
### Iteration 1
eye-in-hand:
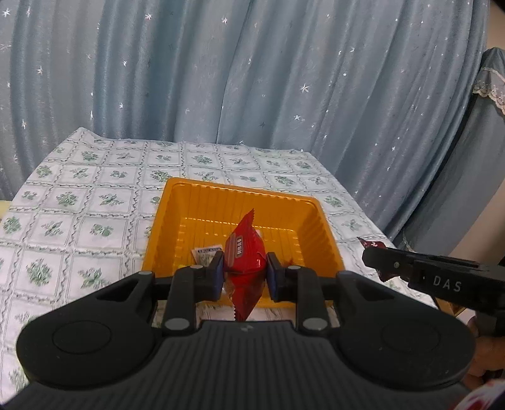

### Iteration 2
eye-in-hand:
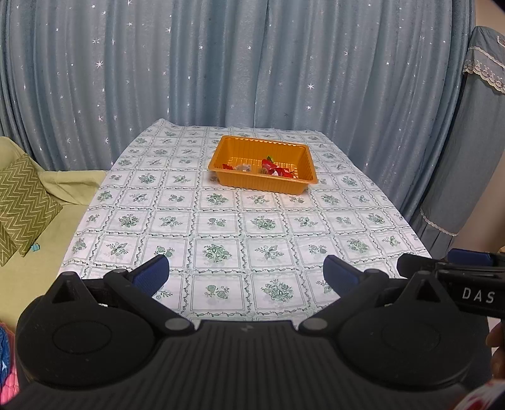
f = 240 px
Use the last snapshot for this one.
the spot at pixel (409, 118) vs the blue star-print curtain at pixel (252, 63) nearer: the blue star-print curtain at pixel (252, 63)
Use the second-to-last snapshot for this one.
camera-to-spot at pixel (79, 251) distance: 29.1 centimeters
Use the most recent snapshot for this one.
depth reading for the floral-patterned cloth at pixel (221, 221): 51.1 centimeters
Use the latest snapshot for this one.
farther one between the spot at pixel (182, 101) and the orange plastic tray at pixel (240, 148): the spot at pixel (182, 101)
